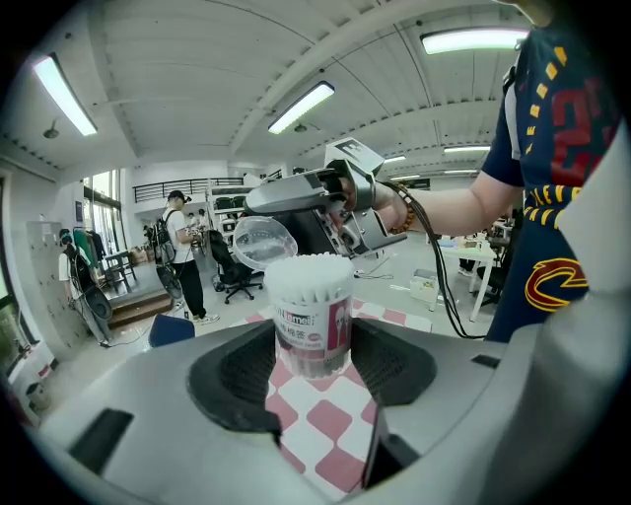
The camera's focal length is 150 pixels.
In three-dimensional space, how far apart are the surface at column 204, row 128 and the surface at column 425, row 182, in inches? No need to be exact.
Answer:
Around 299 in
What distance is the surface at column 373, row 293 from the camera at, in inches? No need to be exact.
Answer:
Around 85 in
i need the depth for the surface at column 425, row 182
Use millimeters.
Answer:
Around 5238 mm
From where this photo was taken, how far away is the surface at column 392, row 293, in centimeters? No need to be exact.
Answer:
Around 209 cm
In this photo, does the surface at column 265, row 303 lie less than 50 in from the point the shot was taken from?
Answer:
No
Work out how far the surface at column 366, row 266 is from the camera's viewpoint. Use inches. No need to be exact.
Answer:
Around 125 in
